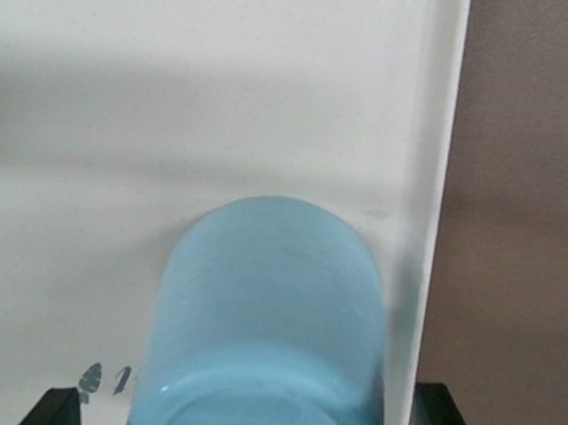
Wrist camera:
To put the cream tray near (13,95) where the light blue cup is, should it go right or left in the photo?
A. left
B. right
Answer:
B.
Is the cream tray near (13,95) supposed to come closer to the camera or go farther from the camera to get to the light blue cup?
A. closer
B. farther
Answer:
A.
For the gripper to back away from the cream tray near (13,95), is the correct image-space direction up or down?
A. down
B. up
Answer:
A.
